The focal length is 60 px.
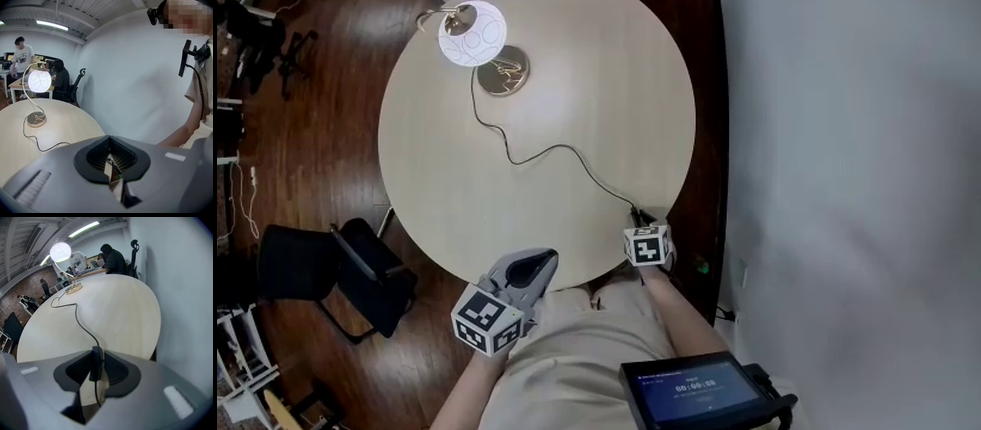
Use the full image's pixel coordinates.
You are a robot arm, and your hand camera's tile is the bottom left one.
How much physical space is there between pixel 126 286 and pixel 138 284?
6.6cm

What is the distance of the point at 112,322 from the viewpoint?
16.2cm

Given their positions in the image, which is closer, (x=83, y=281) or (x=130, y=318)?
(x=130, y=318)

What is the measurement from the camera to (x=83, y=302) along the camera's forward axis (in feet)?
0.85

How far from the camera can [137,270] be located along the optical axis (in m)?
1.47

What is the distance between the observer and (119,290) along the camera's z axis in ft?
0.88

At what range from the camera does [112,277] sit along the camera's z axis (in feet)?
1.42

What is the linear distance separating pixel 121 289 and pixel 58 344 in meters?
0.33

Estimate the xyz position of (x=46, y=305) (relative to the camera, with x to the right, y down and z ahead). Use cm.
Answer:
(-54.1, -16.5, 40.6)

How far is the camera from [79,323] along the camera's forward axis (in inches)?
6.85

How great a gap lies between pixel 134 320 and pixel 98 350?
0.11m

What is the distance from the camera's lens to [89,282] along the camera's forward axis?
1.569 ft

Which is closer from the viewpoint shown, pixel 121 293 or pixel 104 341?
pixel 104 341

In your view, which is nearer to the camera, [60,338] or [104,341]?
[104,341]

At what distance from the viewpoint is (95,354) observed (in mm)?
102

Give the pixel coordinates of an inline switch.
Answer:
[96, 363]

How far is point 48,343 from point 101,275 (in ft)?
2.37

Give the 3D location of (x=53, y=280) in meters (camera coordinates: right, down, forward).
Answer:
(-3.966, -3.380, 3.238)
